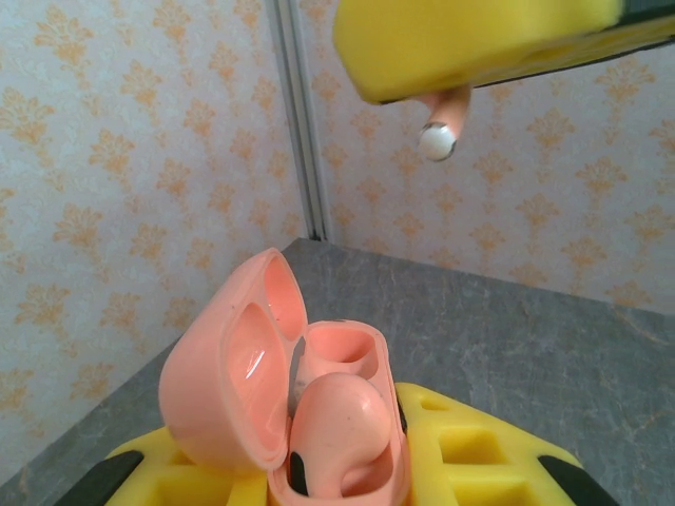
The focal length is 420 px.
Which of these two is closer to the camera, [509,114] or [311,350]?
[311,350]

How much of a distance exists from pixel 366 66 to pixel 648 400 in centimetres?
53.6

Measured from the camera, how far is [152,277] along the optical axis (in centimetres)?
57.2

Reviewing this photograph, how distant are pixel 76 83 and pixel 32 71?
0.042 metres

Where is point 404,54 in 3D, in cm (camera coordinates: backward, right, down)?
(-6.6, 1.1, -3.2)

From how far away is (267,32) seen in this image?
66.5 centimetres

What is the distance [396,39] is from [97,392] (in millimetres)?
601

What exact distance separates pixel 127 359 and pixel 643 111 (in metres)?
0.733

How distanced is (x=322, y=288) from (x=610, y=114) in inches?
18.39

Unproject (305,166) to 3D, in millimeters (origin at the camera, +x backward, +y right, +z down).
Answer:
(-785, -51, -167)

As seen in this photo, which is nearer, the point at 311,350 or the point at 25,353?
the point at 311,350

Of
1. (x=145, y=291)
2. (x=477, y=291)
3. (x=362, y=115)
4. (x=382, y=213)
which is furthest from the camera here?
(x=382, y=213)

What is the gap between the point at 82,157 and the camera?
46.6 centimetres

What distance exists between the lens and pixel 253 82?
2.173ft

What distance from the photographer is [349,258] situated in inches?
29.72

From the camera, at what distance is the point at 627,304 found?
2.048 feet

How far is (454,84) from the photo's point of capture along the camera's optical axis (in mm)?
71

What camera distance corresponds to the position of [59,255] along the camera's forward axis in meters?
0.464

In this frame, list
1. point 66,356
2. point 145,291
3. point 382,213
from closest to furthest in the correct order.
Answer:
point 66,356 → point 145,291 → point 382,213

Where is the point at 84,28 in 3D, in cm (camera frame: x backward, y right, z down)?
(-44.2, -26.6, -24.2)

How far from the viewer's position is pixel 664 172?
1.701 feet

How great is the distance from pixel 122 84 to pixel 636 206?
67.5cm
